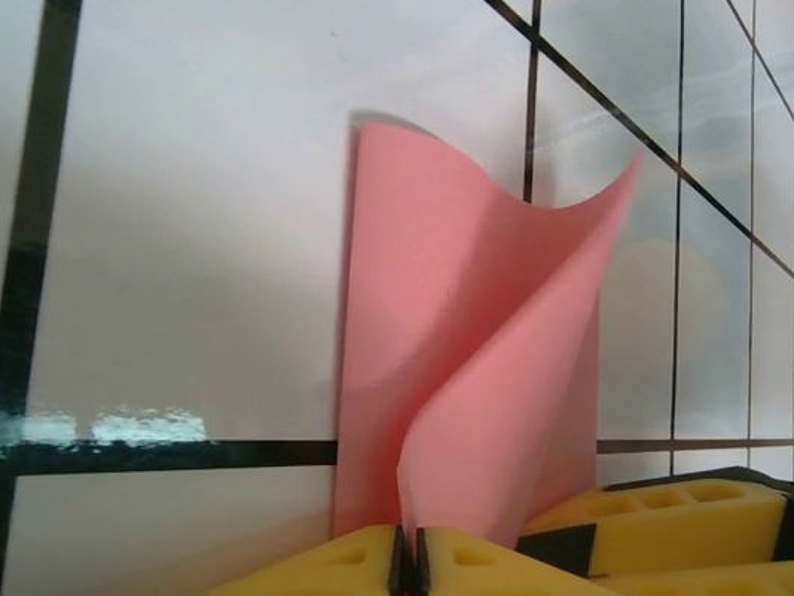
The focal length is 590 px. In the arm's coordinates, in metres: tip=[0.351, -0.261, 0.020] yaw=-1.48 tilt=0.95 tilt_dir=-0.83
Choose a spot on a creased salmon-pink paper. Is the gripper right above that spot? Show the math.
Creased salmon-pink paper: at (470, 373)
Spot straight below the gripper: (364, 540)
Offset right in the picture ~ 0.021 m
Offset up in the picture ~ 0.029 m
Picture right, in the arm's axes = (cos(yaw), sin(yaw)) = (cos(-1.48), sin(-1.48)) = (0.091, -0.996)
Picture up, in the arm's axes = (-sin(yaw), cos(yaw)) = (0.996, 0.091)
Move = offset right * picture right + offset up * picture up = 0.021 * (0.091, -0.996) + 0.029 * (0.996, 0.091) = (0.031, -0.018) m
Target = tip + move = (0.351, -0.261) + (0.031, -0.018) = (0.382, -0.279) m
Distance to move = sqrt(0.031**2 + (-0.018)**2) = 0.036 m
Lined up (within 0.02 m)? 0.036 >= 0.02, so no
